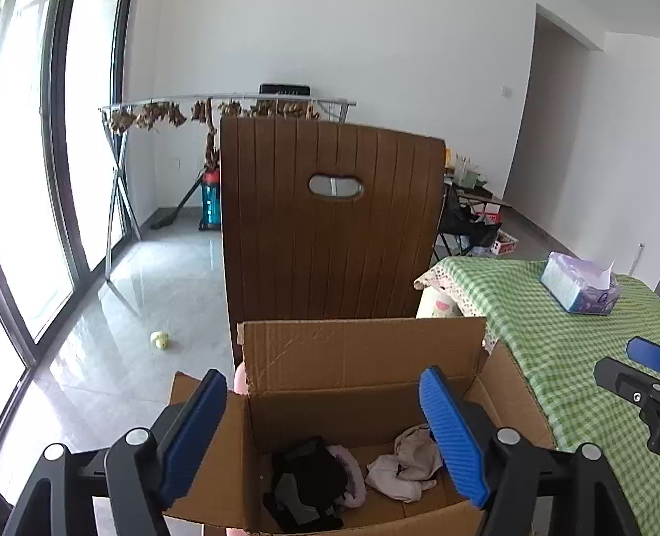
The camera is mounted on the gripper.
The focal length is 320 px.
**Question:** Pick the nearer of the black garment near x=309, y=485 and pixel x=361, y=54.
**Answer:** the black garment near x=309, y=485

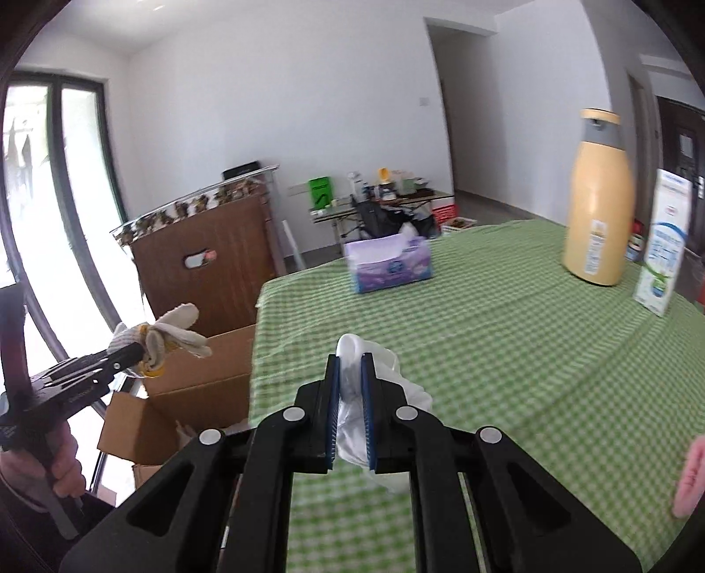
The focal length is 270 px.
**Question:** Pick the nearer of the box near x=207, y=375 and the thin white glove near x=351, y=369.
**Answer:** the thin white glove

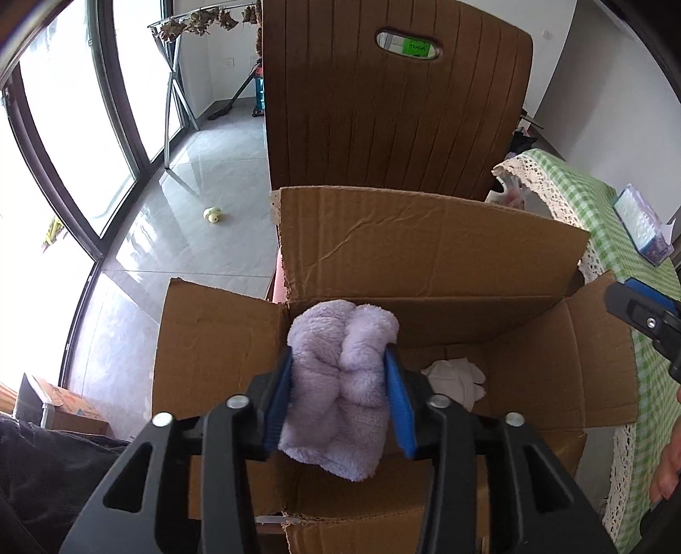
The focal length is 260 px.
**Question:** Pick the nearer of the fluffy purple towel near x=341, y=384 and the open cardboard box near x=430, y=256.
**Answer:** the fluffy purple towel

